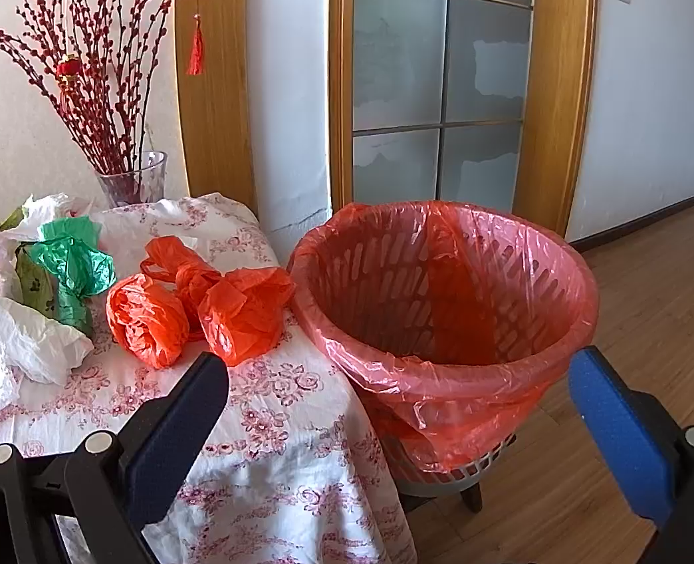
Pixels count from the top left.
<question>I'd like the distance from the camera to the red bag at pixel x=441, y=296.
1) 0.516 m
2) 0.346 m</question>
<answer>1) 0.516 m</answer>
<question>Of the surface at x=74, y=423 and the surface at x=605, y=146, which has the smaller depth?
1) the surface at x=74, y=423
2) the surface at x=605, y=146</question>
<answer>1) the surface at x=74, y=423</answer>
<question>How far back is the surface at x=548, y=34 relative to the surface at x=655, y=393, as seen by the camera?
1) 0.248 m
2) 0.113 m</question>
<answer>1) 0.248 m</answer>
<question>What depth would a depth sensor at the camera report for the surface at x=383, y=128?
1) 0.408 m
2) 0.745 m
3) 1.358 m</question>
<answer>3) 1.358 m</answer>
